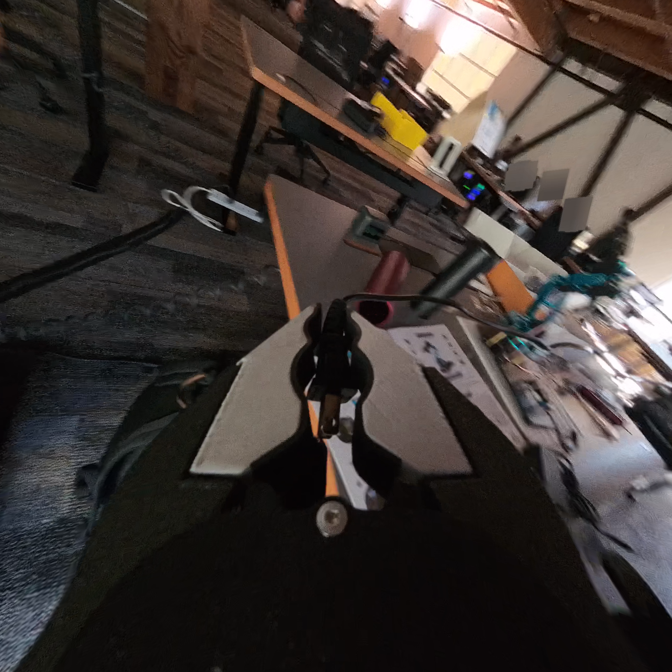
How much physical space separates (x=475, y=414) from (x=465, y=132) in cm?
175.3

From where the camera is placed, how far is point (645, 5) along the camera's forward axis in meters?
4.059

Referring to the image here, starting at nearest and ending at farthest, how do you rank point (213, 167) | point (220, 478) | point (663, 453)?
1. point (220, 478)
2. point (663, 453)
3. point (213, 167)

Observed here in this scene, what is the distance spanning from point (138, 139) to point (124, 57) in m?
1.033

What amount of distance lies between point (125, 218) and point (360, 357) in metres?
1.549

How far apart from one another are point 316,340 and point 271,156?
8.976 feet

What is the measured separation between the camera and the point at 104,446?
2.529 ft

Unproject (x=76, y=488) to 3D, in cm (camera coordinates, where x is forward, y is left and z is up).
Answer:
(69.9, 64.2, -37.8)

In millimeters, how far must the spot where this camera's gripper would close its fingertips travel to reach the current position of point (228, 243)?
1516

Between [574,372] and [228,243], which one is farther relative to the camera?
[228,243]

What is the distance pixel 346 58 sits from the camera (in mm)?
2159

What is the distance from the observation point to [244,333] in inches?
47.81

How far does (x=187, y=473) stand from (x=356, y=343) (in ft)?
0.214

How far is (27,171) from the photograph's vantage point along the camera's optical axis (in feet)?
3.634

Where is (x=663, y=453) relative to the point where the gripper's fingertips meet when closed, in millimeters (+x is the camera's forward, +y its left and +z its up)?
(656, -940, -350)

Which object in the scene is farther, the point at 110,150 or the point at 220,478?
the point at 110,150

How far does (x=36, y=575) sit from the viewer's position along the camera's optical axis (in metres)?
0.597

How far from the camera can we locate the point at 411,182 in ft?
5.161

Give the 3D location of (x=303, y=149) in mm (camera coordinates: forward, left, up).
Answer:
(2362, 271, 1565)

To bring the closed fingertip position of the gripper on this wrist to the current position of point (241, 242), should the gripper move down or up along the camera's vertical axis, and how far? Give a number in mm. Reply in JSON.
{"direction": "up", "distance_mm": 501}

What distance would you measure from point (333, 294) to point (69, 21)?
3.024m

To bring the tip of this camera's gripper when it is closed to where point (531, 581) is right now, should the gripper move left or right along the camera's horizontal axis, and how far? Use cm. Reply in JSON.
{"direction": "right", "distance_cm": 3.1}

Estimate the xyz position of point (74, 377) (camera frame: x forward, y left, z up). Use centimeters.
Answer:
(82.2, 76.2, -12.1)

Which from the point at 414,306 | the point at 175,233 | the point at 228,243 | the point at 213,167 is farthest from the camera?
the point at 213,167

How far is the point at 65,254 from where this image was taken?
1.004 metres

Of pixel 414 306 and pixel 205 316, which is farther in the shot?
pixel 205 316

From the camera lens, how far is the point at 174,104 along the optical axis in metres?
1.982
